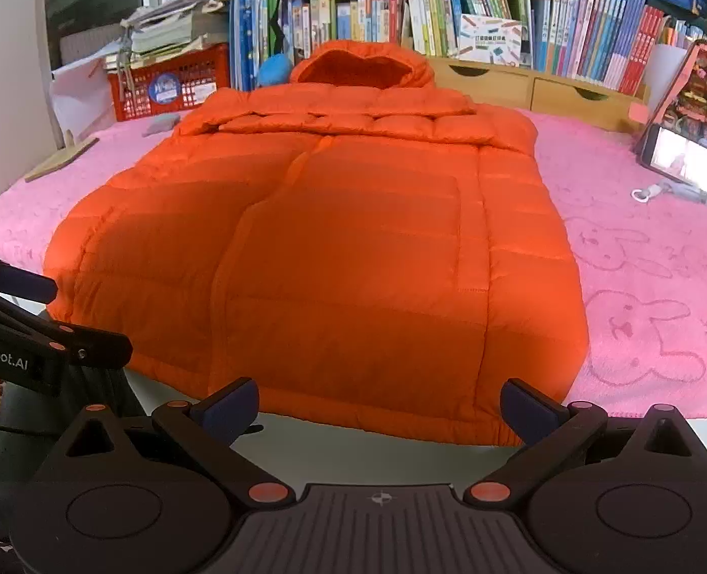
Prompt: Distance between point 351,458 and point 587,387 please
Answer in metres. Reply in plain English.
Response: Somewhere around 0.14 m.

Prompt: Find the real distance, not the image one, between point 299,308 and point 513,123. Answer in metres. Reply in plain English.
Response: It's about 0.34 m.

Prompt: Say whether point 587,387 is located less than 0.1 m from the camera that shot this. (yes/no)
Response: no

Prompt: What is the depth value of point 222,36 (metres)? Reply in plain English.
Response: Maybe 0.63 m.

Prompt: Taking depth into account, what's the distance between point 222,36 and point 638,221 (metres)? Reply in plain English.
Response: 0.80 m or so.

Prompt: 0.03 m — is point 600,451 closer than that to the camera? (yes/no)
Response: no

